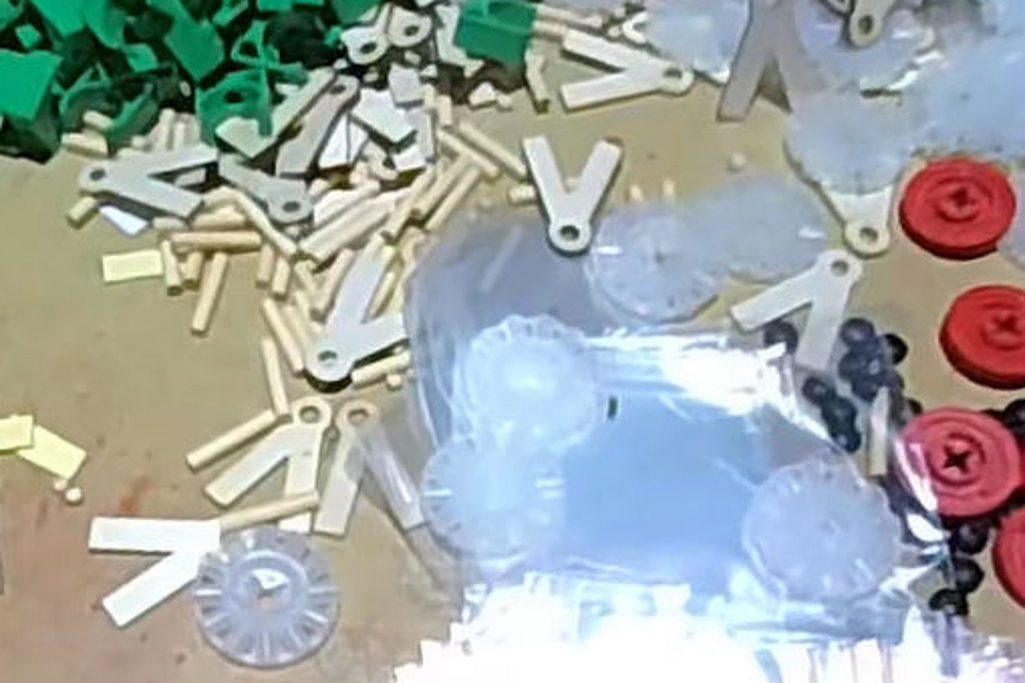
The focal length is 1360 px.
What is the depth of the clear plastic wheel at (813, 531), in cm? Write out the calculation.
Opposite edges: (743, 533), (903, 534)
True size ≈ 4.4 cm
Size in pixels = sqrt((903 - 743)^2 + (534 - 533)^2) = 160 px
Distance = focal length * true size / size in pixels = 1360 * 4.4 / 160 = 37.4 cm
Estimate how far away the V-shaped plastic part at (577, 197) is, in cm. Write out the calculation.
Opposite edges: (527, 138), (581, 254)
True size ≈ 4.1 cm
Size in pixels = sqrt((581 - 527)^2 + (254 - 138)^2) = 128 px
Distance = focal length * true size / size in pixels = 1360 * 4.1 / 128 = 43.6 cm
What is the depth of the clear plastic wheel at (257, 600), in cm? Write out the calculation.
Opposite edges: (193, 599), (338, 599)
True size ≈ 4.0 cm
Size in pixels = 338 - 193 = 145 px
Distance = focal length * true size / size in pixels = 1360 * 4.0 / 145 = 37.5 cm
